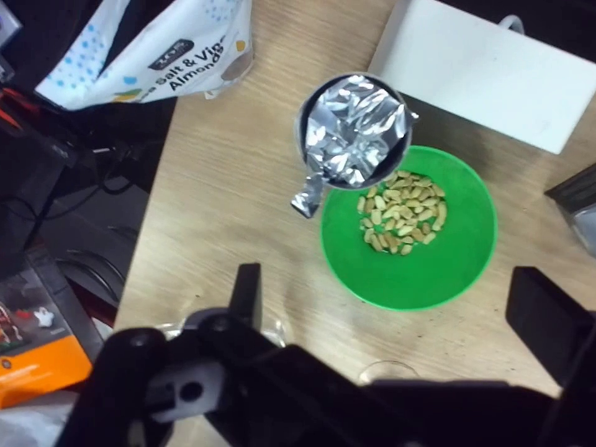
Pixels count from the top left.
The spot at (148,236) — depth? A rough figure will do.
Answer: Roughly 20 inches
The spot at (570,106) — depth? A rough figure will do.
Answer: Roughly 15 inches
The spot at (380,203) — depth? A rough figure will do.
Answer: Roughly 19 inches
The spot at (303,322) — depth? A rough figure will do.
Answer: Roughly 21 inches
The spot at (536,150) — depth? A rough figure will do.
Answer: Roughly 17 inches
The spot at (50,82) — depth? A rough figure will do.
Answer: Roughly 12 inches
